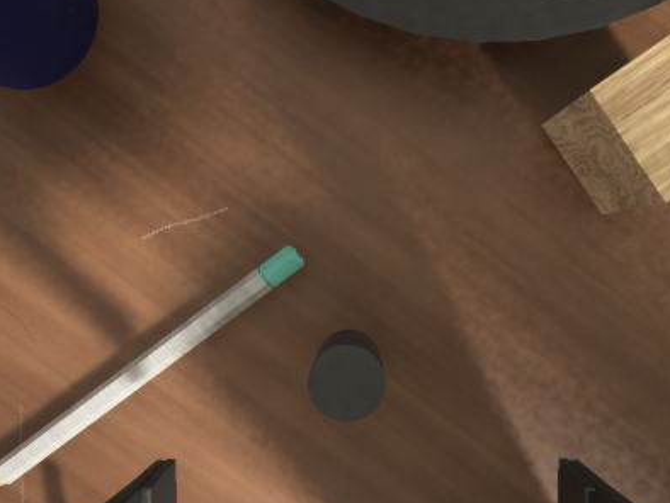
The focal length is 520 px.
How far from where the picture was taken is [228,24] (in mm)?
165

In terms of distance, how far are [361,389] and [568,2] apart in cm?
11.7

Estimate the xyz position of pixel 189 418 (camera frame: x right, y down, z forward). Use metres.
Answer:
(-0.046, 0.053, 0.164)

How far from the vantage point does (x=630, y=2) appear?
0.444ft

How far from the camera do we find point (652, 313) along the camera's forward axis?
0.157 m

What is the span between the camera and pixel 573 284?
0.158m

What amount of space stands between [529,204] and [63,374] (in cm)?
15.6

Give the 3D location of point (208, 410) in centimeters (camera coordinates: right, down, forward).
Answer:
(-4.0, 5.1, 16.3)

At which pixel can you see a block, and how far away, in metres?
[662, 121], 0.125 metres

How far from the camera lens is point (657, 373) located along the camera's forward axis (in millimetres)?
157

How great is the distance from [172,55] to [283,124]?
0.041m

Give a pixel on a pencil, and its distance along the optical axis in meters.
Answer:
[143, 367], 0.157 meters

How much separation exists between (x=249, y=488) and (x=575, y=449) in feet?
0.341

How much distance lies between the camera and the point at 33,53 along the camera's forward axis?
147 millimetres

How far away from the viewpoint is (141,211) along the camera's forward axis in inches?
6.51

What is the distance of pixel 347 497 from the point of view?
0.161 metres

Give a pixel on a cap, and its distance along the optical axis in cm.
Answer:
(347, 376), 13.3 cm
